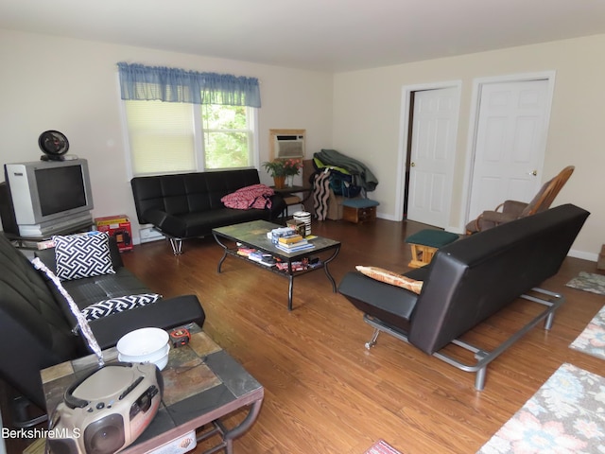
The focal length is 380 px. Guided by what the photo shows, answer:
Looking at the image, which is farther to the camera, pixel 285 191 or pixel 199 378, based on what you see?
pixel 285 191

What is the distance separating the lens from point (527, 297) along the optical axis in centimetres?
280

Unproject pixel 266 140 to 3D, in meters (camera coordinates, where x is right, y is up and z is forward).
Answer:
(-0.55, 1.32, 5.79)

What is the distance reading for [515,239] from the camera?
1.92 m

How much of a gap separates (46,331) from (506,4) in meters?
3.61

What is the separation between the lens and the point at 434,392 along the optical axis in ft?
6.70

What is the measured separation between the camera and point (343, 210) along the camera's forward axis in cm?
602

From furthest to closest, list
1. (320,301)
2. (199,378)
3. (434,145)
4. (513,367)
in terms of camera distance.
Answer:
1. (434,145)
2. (320,301)
3. (513,367)
4. (199,378)

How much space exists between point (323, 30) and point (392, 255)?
8.02ft

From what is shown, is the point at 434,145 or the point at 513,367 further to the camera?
the point at 434,145

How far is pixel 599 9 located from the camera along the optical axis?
9.90 ft

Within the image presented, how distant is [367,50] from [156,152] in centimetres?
289

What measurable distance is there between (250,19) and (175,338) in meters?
2.83

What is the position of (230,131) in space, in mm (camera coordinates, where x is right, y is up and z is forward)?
(-1028, 1350, 5406)

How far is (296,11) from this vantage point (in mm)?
3072

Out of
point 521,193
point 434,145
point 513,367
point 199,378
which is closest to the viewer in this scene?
point 199,378

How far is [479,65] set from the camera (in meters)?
4.66

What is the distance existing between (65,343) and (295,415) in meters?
1.10

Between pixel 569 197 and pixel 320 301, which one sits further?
pixel 569 197

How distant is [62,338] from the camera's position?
162cm

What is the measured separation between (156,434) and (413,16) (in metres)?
3.44

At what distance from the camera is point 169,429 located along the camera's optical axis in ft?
3.74

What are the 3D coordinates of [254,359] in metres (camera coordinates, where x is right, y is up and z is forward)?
(-0.29, -0.82, 2.34)
